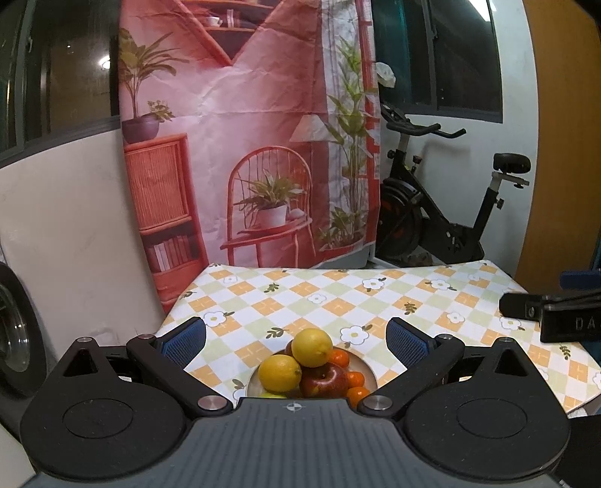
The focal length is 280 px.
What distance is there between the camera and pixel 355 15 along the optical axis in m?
1.037

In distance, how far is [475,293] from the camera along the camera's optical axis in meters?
0.597

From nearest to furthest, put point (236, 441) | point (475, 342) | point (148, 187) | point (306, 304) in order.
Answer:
point (236, 441) < point (475, 342) < point (306, 304) < point (148, 187)

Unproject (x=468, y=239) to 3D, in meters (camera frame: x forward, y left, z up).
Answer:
(1.241, -0.886, 0.076)

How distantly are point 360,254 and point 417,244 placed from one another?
35.8 cm

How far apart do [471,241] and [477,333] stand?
0.953 m

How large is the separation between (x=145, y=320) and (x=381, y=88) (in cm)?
210.0

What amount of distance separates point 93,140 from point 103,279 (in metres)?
0.594

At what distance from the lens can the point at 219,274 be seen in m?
0.767

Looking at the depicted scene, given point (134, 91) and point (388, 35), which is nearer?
point (134, 91)

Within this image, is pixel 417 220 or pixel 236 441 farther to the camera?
pixel 417 220

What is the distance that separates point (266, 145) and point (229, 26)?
0.505 meters

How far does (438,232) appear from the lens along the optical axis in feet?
4.488

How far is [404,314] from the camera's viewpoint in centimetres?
56.3

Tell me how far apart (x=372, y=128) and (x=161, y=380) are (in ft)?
4.992

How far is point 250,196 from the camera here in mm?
1051

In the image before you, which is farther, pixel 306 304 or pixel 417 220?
pixel 417 220

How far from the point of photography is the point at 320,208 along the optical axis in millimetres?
1299

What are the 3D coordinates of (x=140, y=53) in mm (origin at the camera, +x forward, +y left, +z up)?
(615, 486, 634)

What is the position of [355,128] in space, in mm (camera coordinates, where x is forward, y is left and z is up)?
(1276, -302, 621)

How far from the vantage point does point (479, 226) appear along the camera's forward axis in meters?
1.177

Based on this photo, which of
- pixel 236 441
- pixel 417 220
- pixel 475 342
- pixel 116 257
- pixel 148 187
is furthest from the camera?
pixel 417 220

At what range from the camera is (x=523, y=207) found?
3.768 ft
